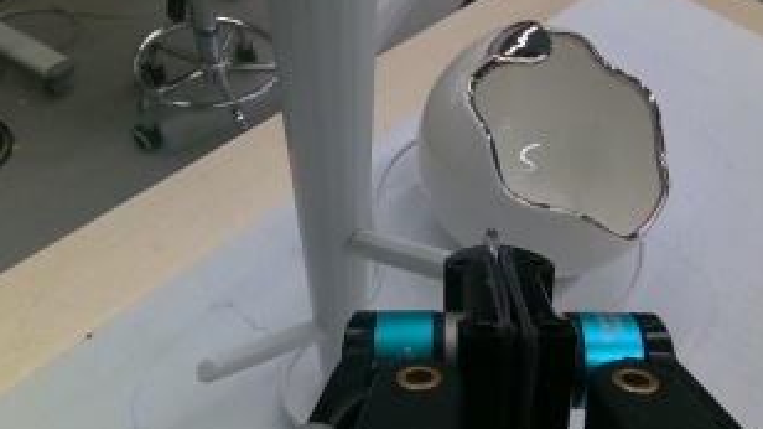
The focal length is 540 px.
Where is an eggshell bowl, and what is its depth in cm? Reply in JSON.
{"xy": [561, 157], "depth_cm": 32.1}
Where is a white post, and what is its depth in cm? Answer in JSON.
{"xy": [320, 157], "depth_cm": 12.3}
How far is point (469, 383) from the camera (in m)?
0.08
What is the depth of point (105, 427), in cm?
24.0
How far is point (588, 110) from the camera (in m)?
0.31
